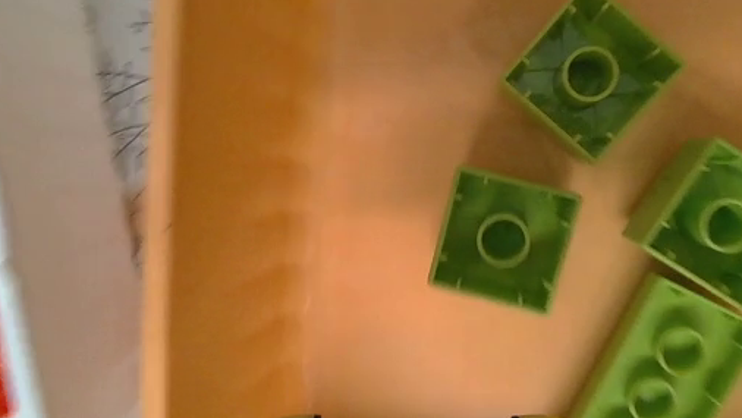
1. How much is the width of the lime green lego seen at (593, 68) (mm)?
That'd be about 30 mm.
